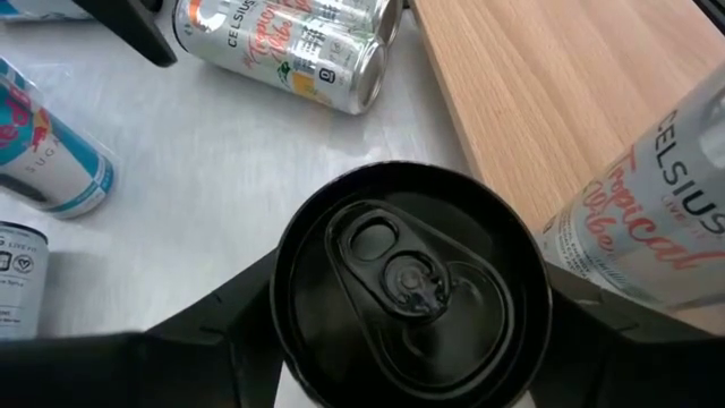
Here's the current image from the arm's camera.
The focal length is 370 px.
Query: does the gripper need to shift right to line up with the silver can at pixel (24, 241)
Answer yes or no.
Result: No.
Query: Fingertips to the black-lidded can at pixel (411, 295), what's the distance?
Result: 3.7 cm.
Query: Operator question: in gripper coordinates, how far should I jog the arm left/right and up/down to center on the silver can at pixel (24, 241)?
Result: Left by 20.2 cm and down by 3.8 cm.
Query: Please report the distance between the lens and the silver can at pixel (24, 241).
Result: 20.7 cm.
